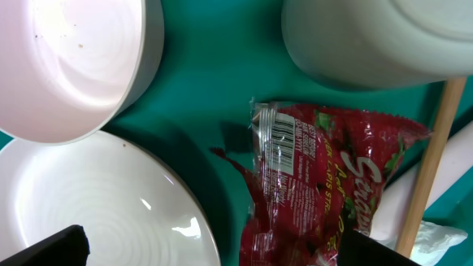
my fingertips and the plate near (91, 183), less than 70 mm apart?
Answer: No
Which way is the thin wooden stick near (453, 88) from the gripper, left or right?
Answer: Right
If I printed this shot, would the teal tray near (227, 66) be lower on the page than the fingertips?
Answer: No
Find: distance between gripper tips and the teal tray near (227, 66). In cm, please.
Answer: About 9.5 cm
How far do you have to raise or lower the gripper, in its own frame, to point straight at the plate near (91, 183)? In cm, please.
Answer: Down by 3.3 cm
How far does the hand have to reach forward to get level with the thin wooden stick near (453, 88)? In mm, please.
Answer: About 46 mm
